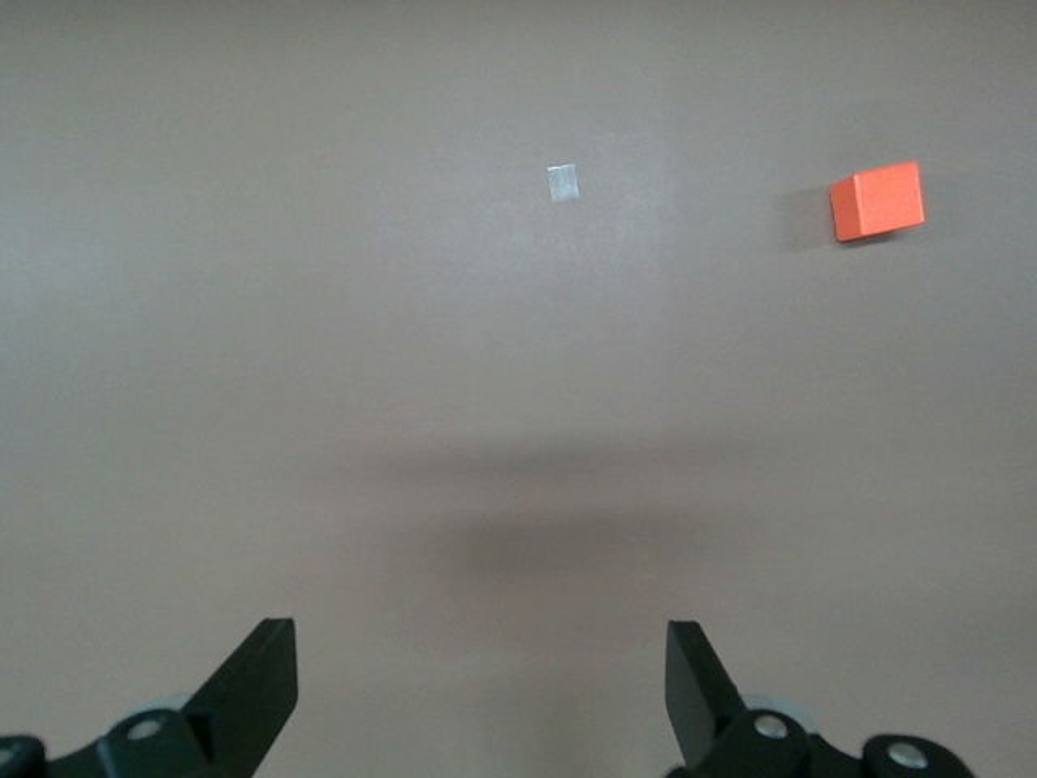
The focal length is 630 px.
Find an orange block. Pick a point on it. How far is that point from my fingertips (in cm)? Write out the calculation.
Where the fingertips would meet: at (484, 633), depth ≈ 16.4 cm
Orange block: at (877, 201), depth ≈ 49.6 cm
Forward = object depth − fingertip depth = 49.6 − 16.4 = 33.2 cm
Right of the fingertips ≈ 29.2 cm
Down from the fingertips ≈ -21.7 cm
Total distance = √(forward² + right² + down²) = √(33.2² + 29.2² + (-21.7)²) = 49.3 cm
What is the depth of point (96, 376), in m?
0.602
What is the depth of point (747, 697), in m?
0.602
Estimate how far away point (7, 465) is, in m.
0.622
